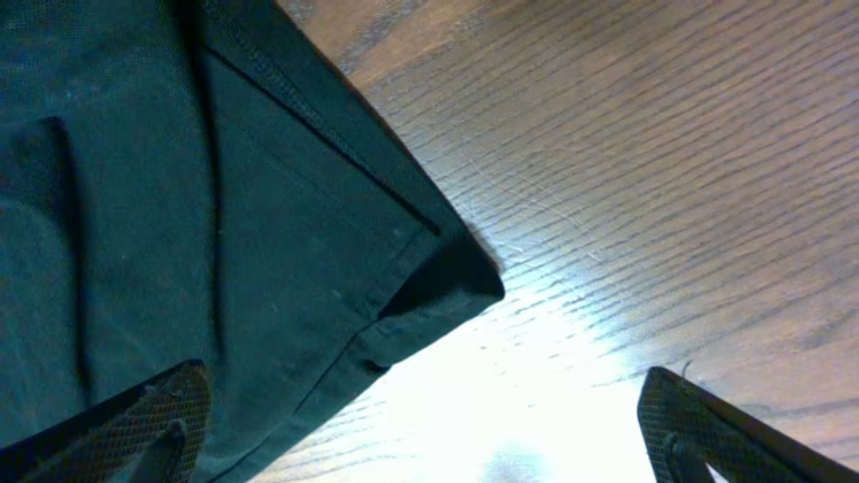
| the garment @ 234,234 side-to-side offset | 8.1 centimetres left |
